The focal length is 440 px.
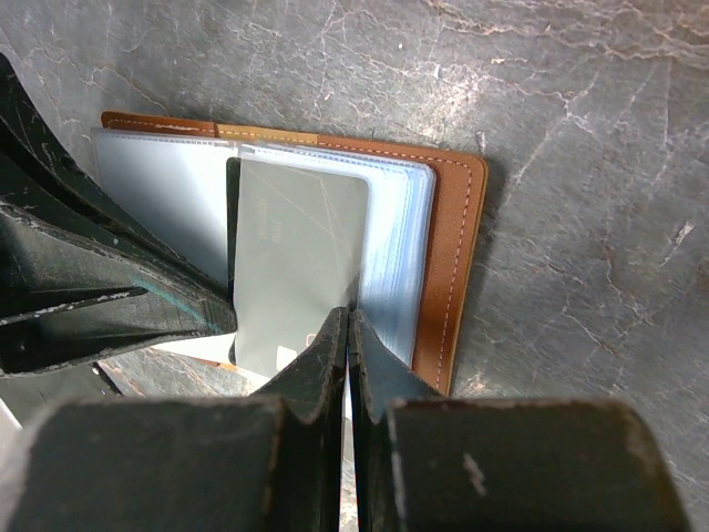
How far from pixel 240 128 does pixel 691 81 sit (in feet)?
0.440

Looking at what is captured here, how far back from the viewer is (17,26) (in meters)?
0.214

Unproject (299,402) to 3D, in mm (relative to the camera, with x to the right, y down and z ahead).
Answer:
(-9, 23, 74)

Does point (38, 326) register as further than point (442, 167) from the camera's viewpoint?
Yes

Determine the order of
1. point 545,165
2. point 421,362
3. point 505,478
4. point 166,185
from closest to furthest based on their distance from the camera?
point 505,478
point 545,165
point 421,362
point 166,185

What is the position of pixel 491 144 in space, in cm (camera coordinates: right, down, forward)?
(4.0, -3.5, 12.5)

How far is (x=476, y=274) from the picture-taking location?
136mm

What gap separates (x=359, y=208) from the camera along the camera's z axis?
0.139 m

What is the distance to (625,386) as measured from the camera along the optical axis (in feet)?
0.404

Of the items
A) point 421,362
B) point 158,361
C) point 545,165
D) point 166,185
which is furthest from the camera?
point 158,361

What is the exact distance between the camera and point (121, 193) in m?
0.185

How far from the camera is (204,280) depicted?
168 mm

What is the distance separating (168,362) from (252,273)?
9.3cm

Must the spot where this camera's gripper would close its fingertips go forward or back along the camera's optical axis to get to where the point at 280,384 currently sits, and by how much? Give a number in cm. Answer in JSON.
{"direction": "back", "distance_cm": 6.5}

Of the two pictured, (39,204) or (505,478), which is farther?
(39,204)

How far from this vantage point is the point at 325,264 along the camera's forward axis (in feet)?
0.494

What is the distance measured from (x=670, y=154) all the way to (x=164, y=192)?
168 mm

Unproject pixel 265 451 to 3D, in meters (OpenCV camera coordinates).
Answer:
(-0.006, 0.014, 0.032)

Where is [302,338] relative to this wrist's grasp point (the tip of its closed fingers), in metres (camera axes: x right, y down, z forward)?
(-0.017, 0.009, 0.014)

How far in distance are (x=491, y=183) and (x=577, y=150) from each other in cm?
2.4

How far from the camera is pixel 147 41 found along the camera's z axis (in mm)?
177

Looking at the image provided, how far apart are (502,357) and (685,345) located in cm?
4.8

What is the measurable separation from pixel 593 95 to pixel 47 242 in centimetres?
16.8

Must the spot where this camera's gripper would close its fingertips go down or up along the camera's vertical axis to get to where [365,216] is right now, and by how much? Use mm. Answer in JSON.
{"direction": "up", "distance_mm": 34}

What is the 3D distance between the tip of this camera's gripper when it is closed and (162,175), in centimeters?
9.4

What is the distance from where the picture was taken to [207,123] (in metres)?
0.162
